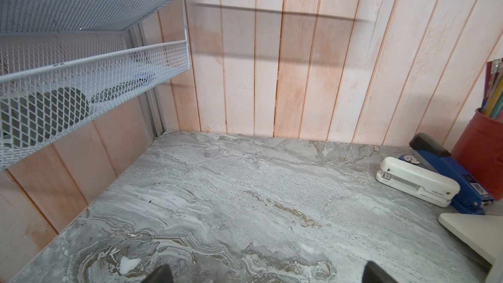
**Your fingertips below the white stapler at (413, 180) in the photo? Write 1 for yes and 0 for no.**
1

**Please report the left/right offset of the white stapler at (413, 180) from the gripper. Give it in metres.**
Right by 0.233 metres

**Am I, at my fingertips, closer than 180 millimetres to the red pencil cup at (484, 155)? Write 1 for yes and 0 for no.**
0

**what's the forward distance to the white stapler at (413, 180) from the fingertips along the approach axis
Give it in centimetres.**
Roughly 20.0 centimetres

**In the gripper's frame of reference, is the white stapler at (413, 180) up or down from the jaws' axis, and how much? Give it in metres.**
Down by 0.077 metres

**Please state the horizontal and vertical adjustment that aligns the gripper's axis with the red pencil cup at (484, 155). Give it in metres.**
Right by 0.335 metres, down by 0.040 metres

